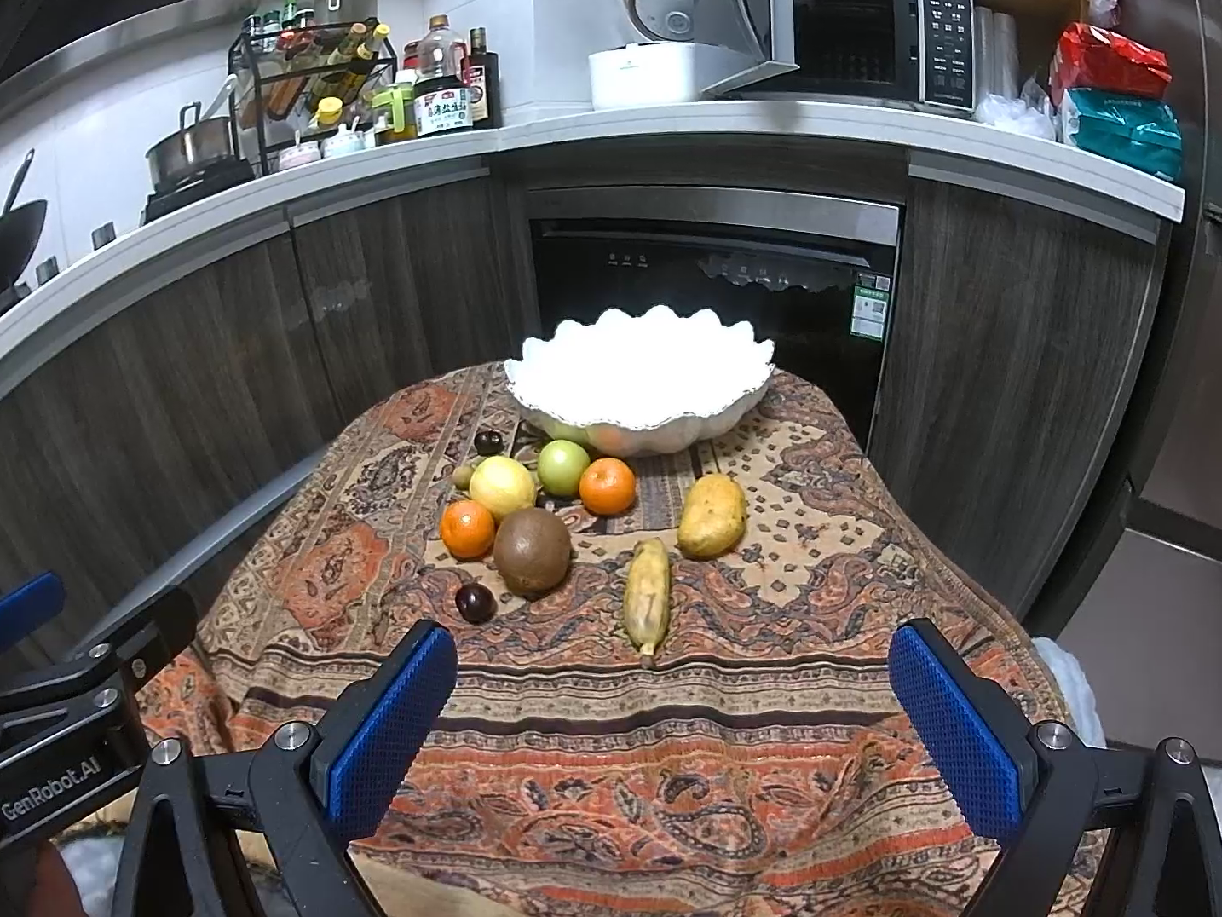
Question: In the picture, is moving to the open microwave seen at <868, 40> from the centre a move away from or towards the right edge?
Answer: towards

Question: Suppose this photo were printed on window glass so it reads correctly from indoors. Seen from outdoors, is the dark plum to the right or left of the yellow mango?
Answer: right

